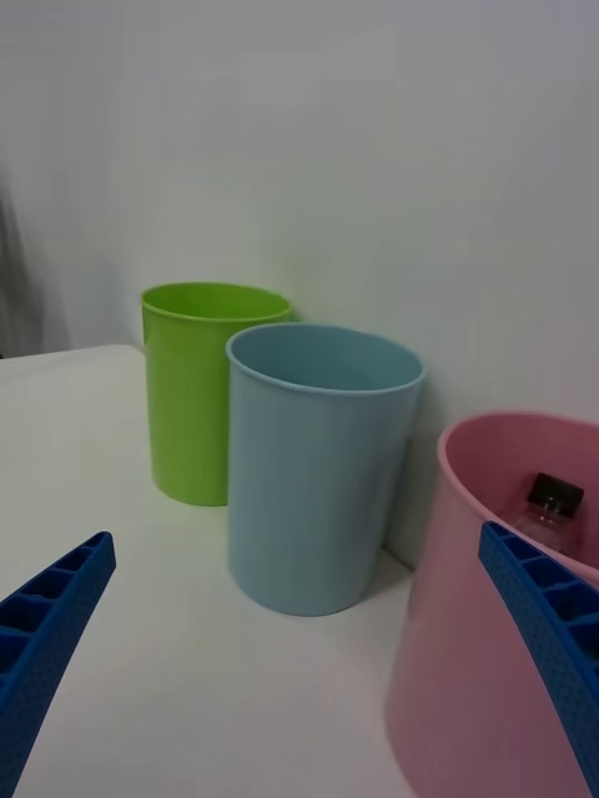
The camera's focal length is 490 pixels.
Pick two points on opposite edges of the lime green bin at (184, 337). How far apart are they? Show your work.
Real size ≈ 26.2 cm
Edges: (216, 283), (216, 504)
Size in pixels = 504 - 283 = 221 px
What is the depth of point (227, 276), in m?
0.67
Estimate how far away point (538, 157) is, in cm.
32.9
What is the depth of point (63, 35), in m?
0.99
